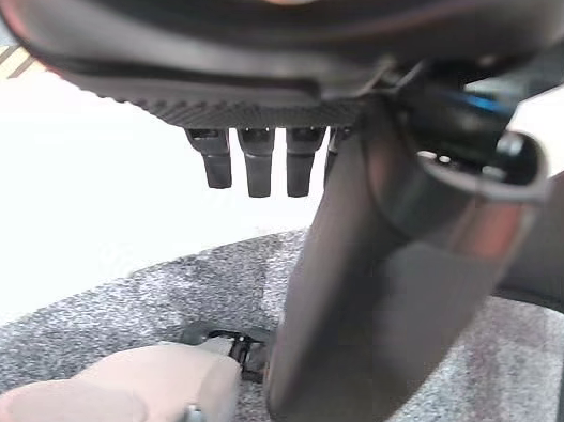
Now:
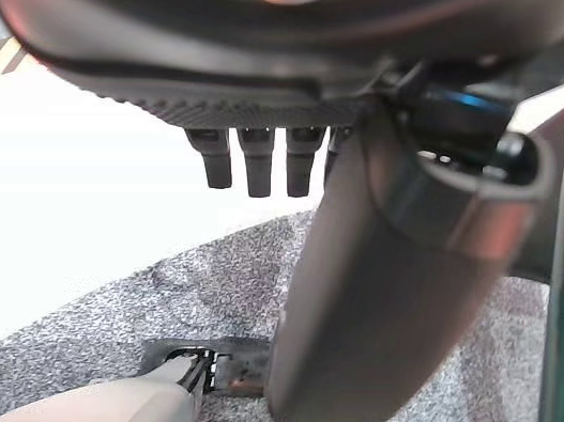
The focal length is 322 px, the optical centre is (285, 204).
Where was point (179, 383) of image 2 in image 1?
[229, 355]
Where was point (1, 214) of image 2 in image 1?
[71, 189]
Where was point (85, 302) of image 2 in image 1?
[136, 278]
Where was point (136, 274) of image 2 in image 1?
[183, 258]
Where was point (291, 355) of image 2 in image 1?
on the gripper
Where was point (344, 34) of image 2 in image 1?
on the gripper
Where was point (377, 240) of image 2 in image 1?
on the gripper
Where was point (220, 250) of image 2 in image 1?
[260, 247]
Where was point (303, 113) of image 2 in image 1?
on the gripper
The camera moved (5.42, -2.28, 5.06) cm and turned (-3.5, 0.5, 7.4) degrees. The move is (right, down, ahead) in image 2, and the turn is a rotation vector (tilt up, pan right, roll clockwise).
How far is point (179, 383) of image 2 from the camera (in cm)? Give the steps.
In image 1: (229, 355)
Lens distortion: small
Corrected for the turn = (229, 355) rotated by (3.5, -0.5, -7.4) degrees = (246, 338)
Shift in x = 246 - 179 = 67 px
Pixels from centre = 246 - 285 = -39 px
Depth = (focal length * move right - pixels from centre * move ahead) / shift = (322 * 5.42 - (-39) * 5.06) / 67 = (1745.24 - (-197.34)) / 67 = 1942.58 / 67 = 29.0 cm
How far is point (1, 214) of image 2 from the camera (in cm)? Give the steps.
In image 1: (71, 189)
Lens distortion: small
Corrected for the turn = (71, 189) rotated by (3.5, -0.5, -7.4) degrees = (65, 197)
Shift in x = 65 - 1 = 64 px
Pixels from centre = 65 - 285 = -220 px
Depth = (focal length * move right - pixels from centre * move ahead) / shift = (322 * 5.42 - (-220) * 5.06) / 64 = (1745.24 - (-1113.2)) / 64 = 2858.44 / 64 = 44.7 cm
